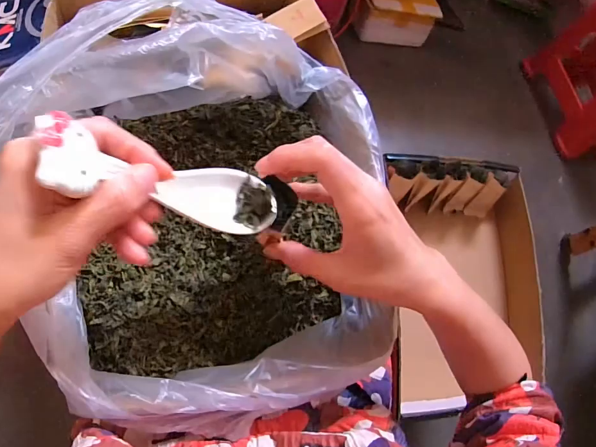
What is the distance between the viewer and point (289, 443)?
0.866 feet

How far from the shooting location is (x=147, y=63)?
24.7 cm

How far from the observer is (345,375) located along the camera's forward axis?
301 mm

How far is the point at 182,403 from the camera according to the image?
0.258m

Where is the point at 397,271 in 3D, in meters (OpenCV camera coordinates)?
(0.066, 0.029, 0.253)

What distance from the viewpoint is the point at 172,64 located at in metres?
0.263

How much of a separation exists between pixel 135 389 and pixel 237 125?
0.252 m

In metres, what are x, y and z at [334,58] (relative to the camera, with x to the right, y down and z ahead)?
(0.047, -0.168, 0.383)

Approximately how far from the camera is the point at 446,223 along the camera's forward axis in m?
0.716

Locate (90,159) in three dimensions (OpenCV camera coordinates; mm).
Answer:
(-90, -30, 155)

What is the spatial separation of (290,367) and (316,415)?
86 mm

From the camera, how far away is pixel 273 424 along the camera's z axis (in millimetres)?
333

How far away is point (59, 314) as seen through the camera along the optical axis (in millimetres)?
243

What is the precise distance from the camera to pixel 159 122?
1.097 feet
